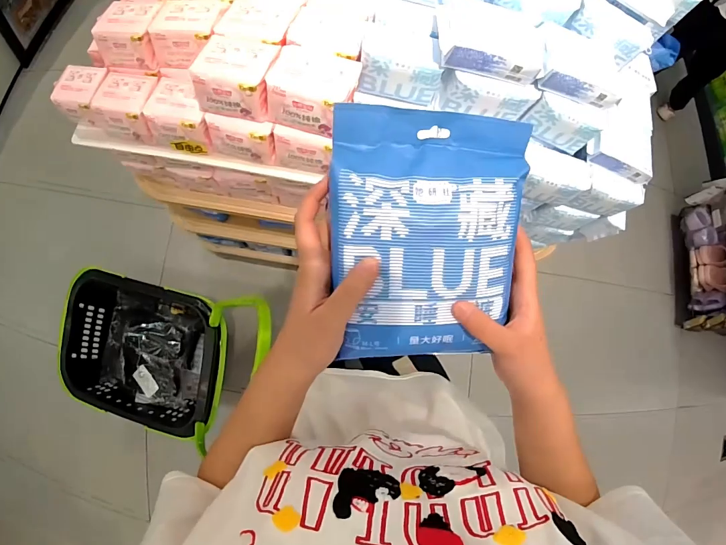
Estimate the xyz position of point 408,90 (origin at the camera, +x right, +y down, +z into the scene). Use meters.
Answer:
(0.051, -0.231, 0.488)

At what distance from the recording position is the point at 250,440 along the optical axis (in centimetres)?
33.7

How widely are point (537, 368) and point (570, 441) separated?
10.3cm

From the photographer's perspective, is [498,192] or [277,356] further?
[277,356]

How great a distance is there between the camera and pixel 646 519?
24.7 centimetres

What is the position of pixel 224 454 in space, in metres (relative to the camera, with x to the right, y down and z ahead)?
(-0.140, 0.171, 0.353)

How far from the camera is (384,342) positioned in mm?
319

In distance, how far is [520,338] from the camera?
1.007 feet

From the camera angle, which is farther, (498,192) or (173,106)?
(173,106)

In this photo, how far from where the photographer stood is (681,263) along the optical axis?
5.411 feet

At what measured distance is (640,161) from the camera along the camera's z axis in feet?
1.682

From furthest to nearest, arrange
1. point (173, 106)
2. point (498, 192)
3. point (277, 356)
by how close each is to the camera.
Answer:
point (173, 106) > point (277, 356) > point (498, 192)

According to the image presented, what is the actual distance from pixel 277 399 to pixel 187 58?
1.547ft

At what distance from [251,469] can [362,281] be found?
7.39 inches

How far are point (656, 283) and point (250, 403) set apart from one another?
2.071 m

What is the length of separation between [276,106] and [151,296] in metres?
0.816

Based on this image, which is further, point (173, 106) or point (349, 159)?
point (173, 106)

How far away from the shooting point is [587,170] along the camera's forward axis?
1.763 feet

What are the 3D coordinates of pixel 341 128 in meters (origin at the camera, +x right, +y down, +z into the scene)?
(-0.018, -0.103, 0.285)

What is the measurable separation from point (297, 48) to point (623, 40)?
43.8cm

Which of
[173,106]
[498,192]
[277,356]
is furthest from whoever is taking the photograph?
[173,106]

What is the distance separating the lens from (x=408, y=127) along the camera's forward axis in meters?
0.287

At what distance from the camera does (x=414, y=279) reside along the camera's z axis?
0.298 m
